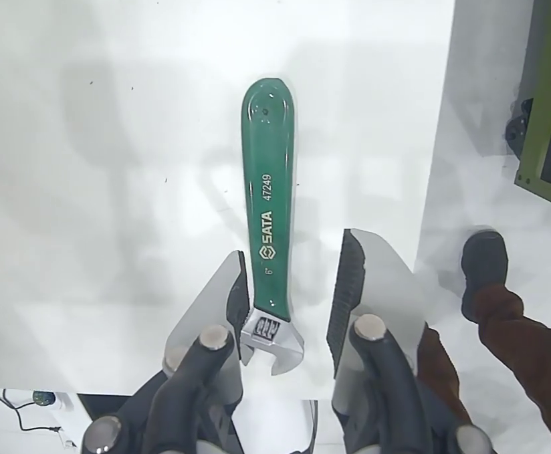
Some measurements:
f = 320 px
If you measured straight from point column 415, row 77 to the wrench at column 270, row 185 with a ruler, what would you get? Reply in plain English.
It's about 7.2 centimetres.

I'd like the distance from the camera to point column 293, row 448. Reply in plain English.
Looks like 66.0 centimetres.

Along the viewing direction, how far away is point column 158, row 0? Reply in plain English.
Approximately 12.9 centimetres.

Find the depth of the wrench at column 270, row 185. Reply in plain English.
Its depth is about 14.1 centimetres.

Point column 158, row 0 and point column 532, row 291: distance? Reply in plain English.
The distance is about 105.9 centimetres.

